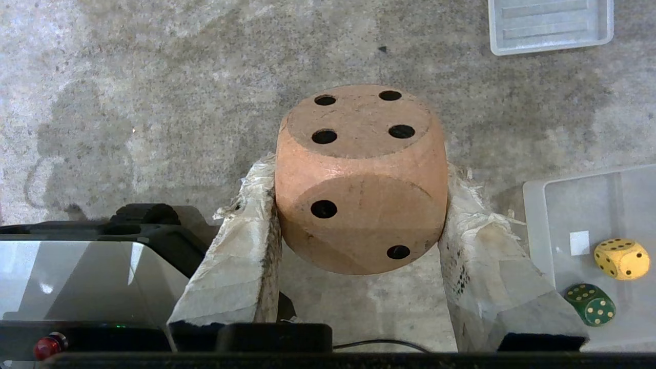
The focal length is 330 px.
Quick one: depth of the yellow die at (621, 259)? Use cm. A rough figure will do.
About 51 centimetres.

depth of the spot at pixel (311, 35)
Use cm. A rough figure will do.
It's about 55 centimetres away.

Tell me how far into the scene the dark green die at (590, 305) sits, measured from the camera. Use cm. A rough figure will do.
Around 53 centimetres.

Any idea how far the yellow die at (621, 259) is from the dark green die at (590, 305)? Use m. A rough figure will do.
0.09 metres or so.

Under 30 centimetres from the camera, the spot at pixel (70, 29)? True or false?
false

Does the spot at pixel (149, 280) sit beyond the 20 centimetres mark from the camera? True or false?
true

